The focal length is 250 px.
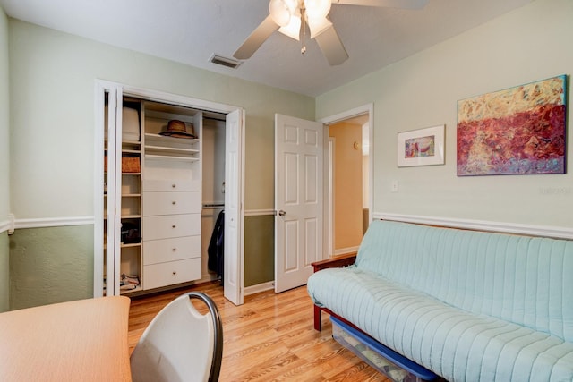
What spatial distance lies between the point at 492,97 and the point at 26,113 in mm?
3480

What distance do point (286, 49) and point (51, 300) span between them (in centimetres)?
285

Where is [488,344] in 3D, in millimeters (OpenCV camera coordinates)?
(937, 715, 1180)

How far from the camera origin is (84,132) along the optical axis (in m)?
2.12

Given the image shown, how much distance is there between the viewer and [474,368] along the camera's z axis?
117 cm

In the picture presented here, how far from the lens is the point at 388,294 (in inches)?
67.3

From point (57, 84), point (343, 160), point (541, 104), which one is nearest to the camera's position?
point (541, 104)

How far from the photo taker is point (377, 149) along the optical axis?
2688 millimetres

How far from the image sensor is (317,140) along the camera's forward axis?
3322 millimetres

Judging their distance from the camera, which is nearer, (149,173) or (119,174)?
(119,174)

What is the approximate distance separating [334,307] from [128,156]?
265 centimetres

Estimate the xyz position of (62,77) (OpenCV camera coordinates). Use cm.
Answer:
(-180, -91, 204)

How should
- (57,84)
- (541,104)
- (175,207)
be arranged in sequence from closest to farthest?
1. (541,104)
2. (57,84)
3. (175,207)

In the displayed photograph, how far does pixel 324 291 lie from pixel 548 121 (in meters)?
1.87

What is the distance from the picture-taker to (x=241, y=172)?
2.66 metres

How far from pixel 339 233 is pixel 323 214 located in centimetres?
136

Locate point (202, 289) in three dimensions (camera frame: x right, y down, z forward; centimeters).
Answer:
(-103, 121, 313)

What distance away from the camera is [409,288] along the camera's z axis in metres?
1.92

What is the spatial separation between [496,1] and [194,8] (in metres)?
2.02

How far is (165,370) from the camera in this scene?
805 mm

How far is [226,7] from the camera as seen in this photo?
5.67 ft

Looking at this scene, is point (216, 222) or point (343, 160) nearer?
point (216, 222)
